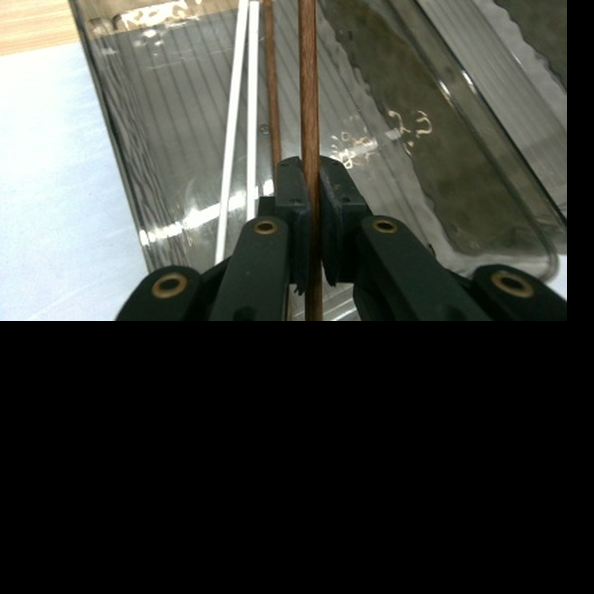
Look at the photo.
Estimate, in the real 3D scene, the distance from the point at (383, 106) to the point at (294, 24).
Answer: 0.10 m.
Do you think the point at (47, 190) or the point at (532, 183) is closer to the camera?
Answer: The point at (532, 183).
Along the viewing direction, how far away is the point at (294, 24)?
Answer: 0.23 m.
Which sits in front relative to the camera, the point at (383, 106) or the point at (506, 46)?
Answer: The point at (383, 106).
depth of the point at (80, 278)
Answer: 0.16 m.
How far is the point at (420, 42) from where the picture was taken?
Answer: 0.16 m.
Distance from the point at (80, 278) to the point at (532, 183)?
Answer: 0.24 m.
